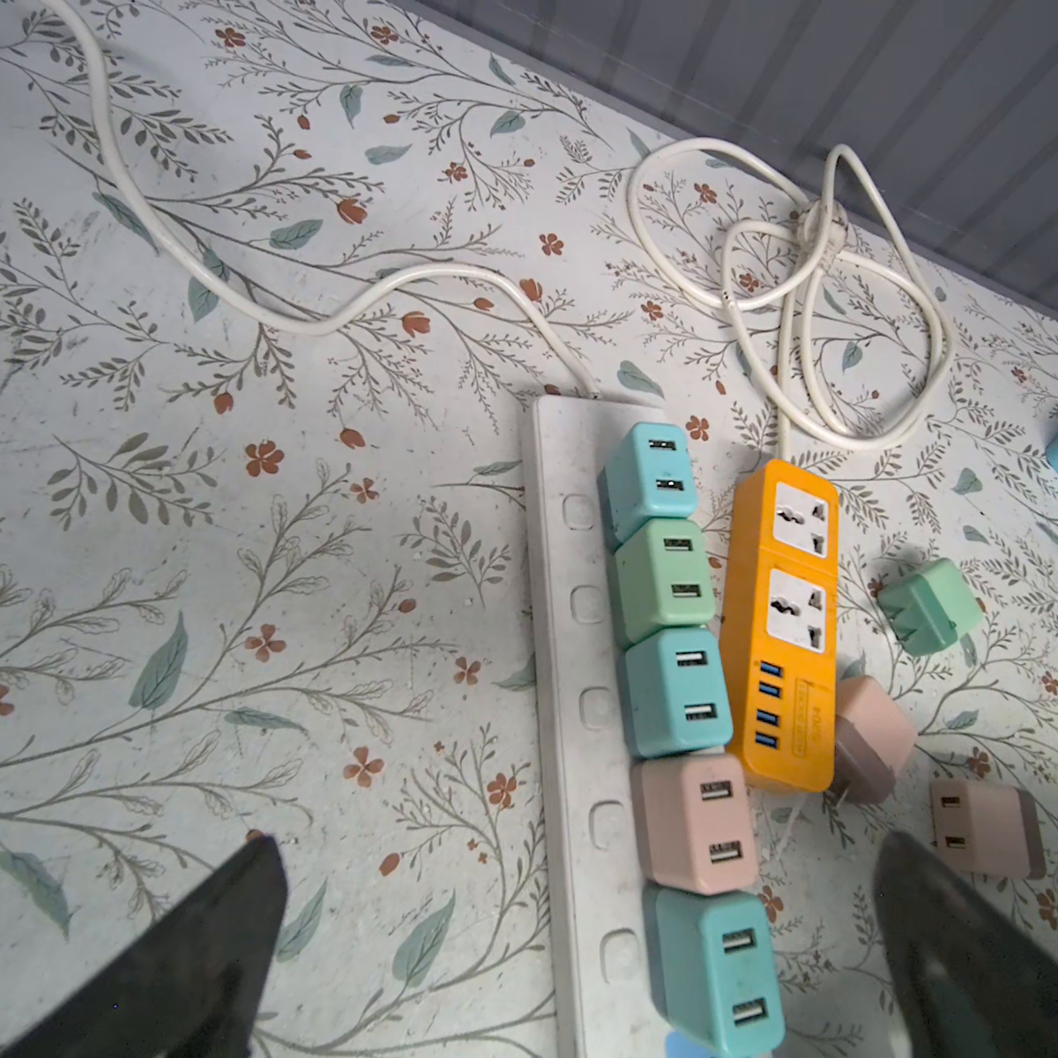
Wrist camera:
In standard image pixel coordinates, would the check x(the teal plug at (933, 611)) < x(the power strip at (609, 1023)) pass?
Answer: no
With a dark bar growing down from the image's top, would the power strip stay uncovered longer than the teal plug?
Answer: yes
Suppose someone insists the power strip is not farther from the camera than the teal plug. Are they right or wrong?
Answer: right
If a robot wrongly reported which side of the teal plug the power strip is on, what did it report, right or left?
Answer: right
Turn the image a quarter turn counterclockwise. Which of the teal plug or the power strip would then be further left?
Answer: the teal plug
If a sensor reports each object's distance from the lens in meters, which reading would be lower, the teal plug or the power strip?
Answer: the power strip
